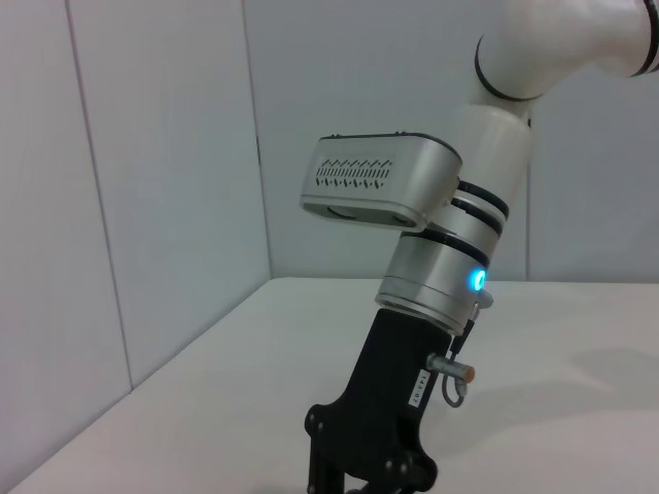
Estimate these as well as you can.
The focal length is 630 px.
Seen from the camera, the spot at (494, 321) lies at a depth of 77 cm.
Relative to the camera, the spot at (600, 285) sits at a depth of 86 cm.
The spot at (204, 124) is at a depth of 80 cm.
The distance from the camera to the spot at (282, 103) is 93 cm.
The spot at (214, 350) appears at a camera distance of 74 cm.
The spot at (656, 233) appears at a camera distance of 84 cm.
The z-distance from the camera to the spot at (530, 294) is 85 cm.
